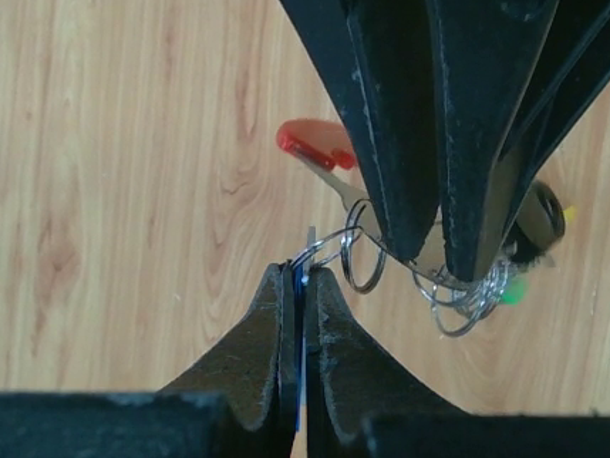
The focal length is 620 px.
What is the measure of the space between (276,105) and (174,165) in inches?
4.01

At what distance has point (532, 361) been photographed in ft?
1.16

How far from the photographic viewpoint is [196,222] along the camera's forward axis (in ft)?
1.54

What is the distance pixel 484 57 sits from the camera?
91 millimetres

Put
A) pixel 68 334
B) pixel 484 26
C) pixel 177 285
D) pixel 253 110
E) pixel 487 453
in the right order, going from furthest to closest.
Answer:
pixel 68 334, pixel 177 285, pixel 253 110, pixel 484 26, pixel 487 453

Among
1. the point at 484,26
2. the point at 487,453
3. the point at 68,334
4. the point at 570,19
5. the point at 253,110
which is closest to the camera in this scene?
the point at 487,453

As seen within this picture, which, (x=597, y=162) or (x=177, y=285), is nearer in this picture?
(x=597, y=162)

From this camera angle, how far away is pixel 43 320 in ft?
1.84

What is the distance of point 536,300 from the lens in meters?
0.35

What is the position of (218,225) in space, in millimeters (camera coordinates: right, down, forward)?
(-65, -3, 459)

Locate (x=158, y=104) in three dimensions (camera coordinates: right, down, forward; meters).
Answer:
(-0.116, -0.099, 0.484)

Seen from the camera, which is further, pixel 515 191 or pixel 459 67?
pixel 515 191

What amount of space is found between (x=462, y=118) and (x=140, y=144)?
42.8 cm

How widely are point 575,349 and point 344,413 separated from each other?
312mm

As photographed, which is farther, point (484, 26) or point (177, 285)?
point (177, 285)

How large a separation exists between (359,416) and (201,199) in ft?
1.34

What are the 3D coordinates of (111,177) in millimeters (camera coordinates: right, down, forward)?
(-162, -44, 513)

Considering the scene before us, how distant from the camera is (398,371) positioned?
0.09 metres

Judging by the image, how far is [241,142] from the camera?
44.7cm

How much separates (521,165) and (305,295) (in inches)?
2.01

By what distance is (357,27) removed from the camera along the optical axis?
0.10m

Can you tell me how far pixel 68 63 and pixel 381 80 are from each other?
49.0 cm

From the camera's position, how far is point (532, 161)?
0.13 m
